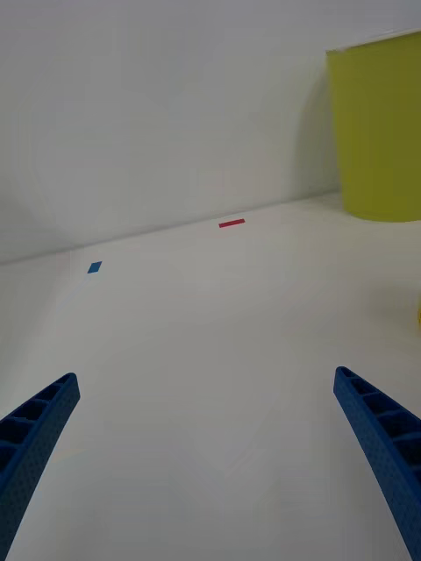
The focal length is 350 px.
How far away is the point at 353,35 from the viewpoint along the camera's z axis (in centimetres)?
50.6

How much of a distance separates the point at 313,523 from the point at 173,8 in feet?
1.948

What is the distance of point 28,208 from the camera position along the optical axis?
0.608 metres

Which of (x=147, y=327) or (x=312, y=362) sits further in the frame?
(x=147, y=327)

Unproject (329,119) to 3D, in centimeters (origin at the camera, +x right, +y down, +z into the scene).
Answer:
(19.8, -26.8, 56.4)

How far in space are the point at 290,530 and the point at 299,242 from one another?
37.5 centimetres

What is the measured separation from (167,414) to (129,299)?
8.42 inches

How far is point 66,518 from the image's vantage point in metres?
0.231

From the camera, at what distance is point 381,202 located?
0.487m

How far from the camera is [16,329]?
0.472 metres

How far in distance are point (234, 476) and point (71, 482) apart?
0.123 meters

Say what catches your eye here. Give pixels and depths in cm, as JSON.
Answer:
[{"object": "light green bin", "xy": [380, 131], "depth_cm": 43.4}]

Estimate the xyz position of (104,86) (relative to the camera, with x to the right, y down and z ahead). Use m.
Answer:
(-0.157, -0.294, 0.512)

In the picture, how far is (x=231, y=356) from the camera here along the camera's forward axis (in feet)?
1.102

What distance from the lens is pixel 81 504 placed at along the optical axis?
0.237 meters

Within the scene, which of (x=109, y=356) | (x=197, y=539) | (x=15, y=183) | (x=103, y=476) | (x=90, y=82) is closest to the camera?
(x=197, y=539)

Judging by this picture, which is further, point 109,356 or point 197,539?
point 109,356

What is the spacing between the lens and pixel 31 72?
1.618 feet
